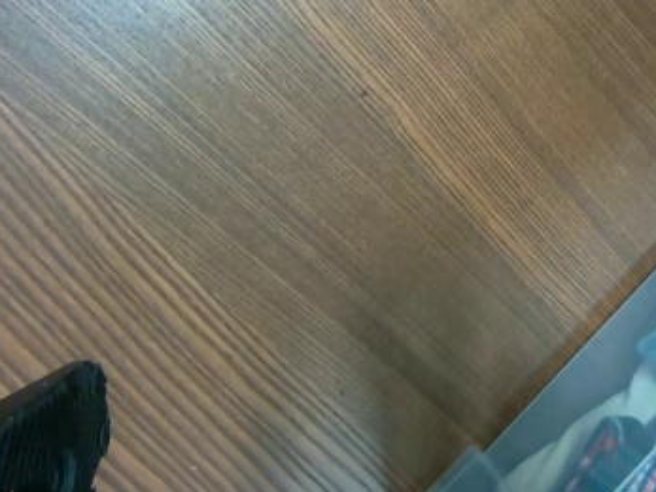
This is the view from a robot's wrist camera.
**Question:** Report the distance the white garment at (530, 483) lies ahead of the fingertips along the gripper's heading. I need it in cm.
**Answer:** Approx. 14.1 cm.

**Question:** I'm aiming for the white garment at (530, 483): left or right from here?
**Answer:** Right, as far as I can tell.

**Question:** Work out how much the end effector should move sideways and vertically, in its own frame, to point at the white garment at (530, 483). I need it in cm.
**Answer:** It's 6.3 cm to the right and 20.7 cm down.

